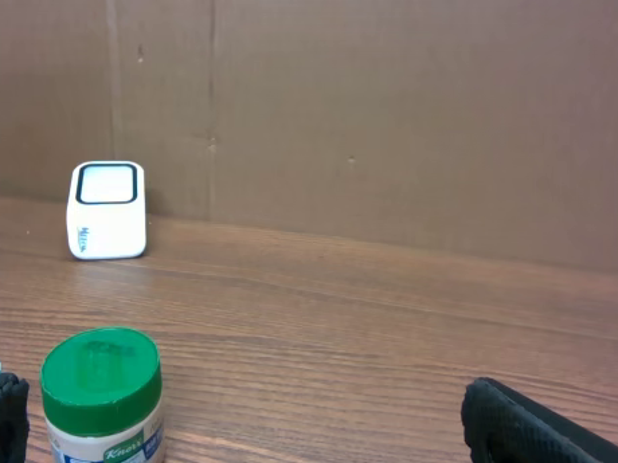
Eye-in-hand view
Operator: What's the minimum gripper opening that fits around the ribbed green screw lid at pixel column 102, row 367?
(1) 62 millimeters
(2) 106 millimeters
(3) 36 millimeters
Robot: 1
